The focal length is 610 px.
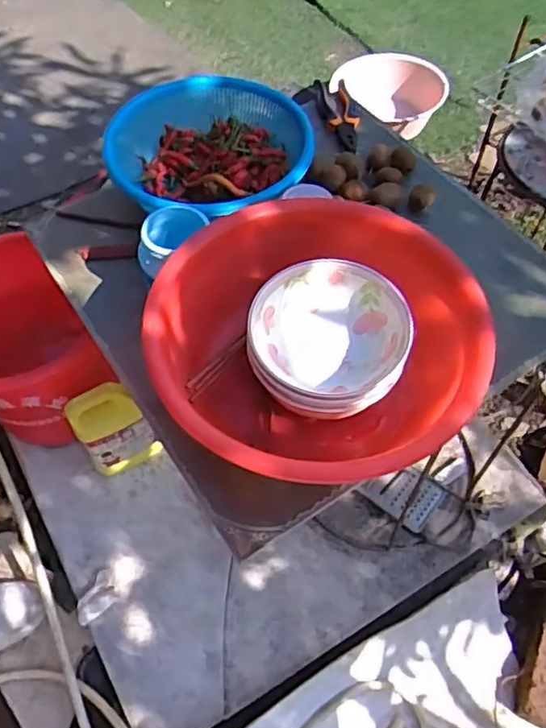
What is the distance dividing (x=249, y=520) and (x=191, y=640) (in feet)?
1.397

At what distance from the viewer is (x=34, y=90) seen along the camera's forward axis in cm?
201.1

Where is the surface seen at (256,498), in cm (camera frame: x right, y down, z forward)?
(-1.8, 14.8, 67.1)

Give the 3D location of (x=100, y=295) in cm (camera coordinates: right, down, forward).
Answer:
(-23.5, -9.3, 83.4)

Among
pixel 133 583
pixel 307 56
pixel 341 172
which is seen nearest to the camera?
pixel 341 172

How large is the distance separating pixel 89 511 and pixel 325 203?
0.697m

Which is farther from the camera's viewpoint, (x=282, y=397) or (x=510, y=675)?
(x=510, y=675)

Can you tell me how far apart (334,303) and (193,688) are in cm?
63.4

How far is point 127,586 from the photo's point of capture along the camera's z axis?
1.008 metres

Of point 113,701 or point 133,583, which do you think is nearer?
point 113,701

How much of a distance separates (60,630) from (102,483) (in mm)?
265

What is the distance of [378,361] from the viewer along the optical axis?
2.240 ft

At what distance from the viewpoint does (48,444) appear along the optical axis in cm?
114.3

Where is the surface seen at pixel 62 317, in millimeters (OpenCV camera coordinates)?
(-372, -82, 1083)

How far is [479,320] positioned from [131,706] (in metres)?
0.762

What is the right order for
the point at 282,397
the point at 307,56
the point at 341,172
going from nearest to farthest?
the point at 282,397 → the point at 341,172 → the point at 307,56

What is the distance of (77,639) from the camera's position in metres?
0.970

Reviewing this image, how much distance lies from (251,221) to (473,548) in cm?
68.0

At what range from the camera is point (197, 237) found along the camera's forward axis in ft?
2.337

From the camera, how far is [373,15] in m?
2.067

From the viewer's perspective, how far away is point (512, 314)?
79.3 centimetres

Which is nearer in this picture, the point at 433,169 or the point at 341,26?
the point at 433,169

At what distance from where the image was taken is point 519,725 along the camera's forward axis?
997 mm
